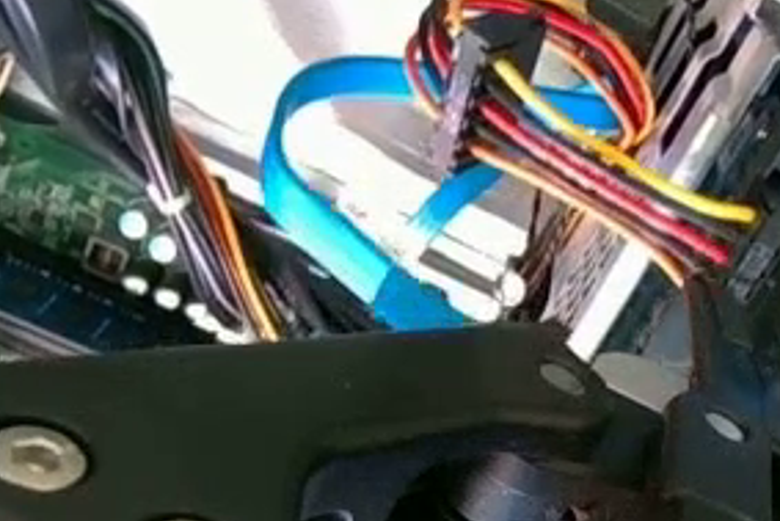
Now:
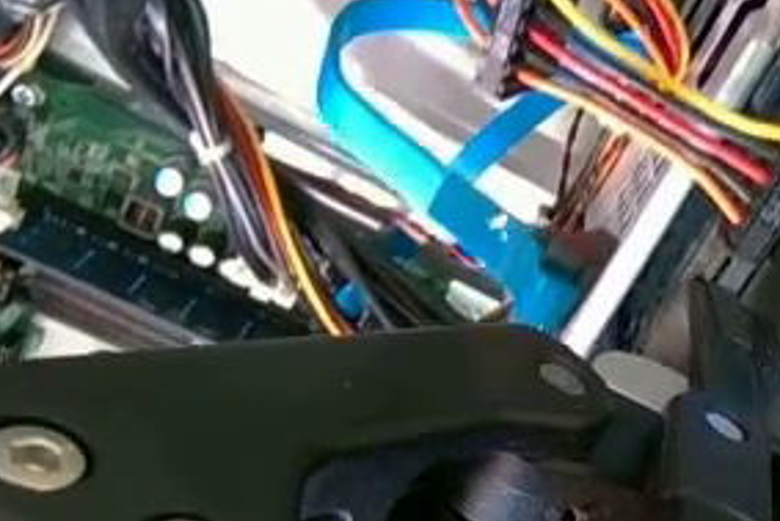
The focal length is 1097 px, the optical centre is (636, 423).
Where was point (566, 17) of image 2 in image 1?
[517, 94]
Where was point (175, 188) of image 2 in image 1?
[139, 231]
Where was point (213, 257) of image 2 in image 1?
[179, 300]
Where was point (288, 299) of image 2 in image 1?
[255, 342]
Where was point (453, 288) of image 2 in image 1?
hidden
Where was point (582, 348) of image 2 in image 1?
hidden
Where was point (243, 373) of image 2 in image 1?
on the gripper
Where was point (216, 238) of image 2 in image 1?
[181, 281]
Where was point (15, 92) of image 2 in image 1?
out of view
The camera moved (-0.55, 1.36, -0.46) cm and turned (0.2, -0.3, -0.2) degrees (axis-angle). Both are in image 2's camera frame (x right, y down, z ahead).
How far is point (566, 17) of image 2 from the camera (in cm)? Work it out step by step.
Match in image 1: (517, 94)
Lens distortion: small
With the camera's turn undone = (517, 94) rotated by (-0.2, 0.3, 0.2) degrees = (524, 98)
Parallax in y = 98 - 17 = 81 px
Pixels from centre = 98 - 423 = -325 px
Depth = (focal length * move down - pixels from centre * move ahead) / parallax = (1097 * 1.36 - (-325) * (-0.46)) / 81 = (1491.92 - 149.5) / 81 = 1342.42 / 81 = 16.6 cm
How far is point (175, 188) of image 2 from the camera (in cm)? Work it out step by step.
Match in image 1: (139, 231)
Lens distortion: small
With the camera's turn undone = (139, 231) rotated by (-0.2, 0.3, 0.2) degrees = (147, 234)
Parallax in y = 234 - 188 = 46 px
Pixels from centre = 234 - 423 = -189 px
Depth = (focal length * move down - pixels from centre * move ahead) / parallax = (1097 * 1.36 - (-189) * (-0.46)) / 46 = (1491.92 - 86.94) / 46 = 1404.98 / 46 = 30.5 cm
